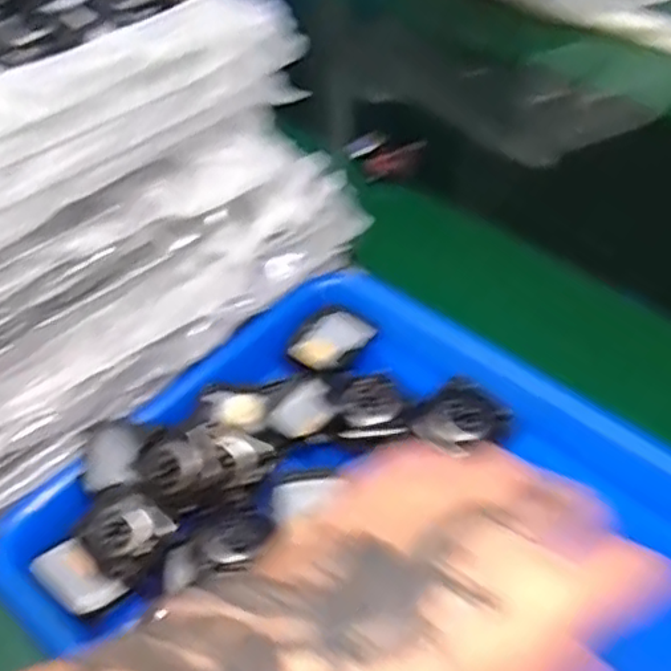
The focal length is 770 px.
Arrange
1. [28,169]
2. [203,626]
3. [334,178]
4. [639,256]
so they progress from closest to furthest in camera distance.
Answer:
[203,626] → [28,169] → [334,178] → [639,256]

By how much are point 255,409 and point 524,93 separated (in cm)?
51.4

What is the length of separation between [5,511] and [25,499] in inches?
0.40

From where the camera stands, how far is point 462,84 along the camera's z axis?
77.1 cm

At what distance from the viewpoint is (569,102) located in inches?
32.12

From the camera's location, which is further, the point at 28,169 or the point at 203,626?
the point at 28,169

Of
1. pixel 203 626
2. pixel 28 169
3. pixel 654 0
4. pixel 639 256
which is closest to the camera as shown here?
pixel 203 626

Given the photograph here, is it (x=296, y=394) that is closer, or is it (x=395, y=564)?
(x=395, y=564)

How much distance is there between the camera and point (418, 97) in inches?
31.49

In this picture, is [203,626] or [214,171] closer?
[203,626]

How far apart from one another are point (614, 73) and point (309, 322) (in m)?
0.552

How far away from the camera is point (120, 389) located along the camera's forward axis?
1.239 feet

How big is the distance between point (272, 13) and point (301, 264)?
5.15 inches

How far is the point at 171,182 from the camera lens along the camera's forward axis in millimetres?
366

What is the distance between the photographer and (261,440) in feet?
1.247

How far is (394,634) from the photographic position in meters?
0.208

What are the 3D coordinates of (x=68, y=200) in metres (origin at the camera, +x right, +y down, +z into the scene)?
(-0.117, -0.059, 0.335)

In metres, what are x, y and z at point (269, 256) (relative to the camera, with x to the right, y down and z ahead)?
(-0.035, -0.042, 0.409)

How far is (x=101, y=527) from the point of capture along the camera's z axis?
351 millimetres

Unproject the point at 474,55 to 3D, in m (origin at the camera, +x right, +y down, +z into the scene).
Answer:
(0.135, -0.273, 0.747)

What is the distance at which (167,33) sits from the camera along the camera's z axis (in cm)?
33.5

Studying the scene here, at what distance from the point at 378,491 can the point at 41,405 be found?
188mm

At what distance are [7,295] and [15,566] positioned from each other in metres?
0.123
